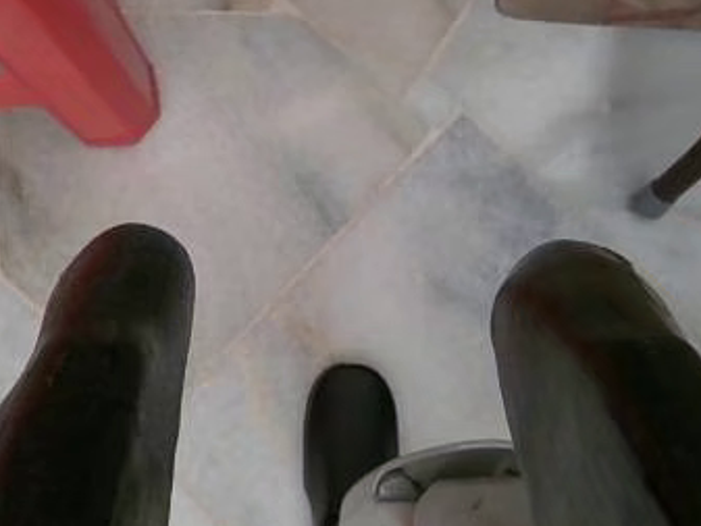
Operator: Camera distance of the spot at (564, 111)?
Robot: 27 inches
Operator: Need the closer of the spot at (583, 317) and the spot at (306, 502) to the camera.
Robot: the spot at (583, 317)
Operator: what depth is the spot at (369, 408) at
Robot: 25 inches
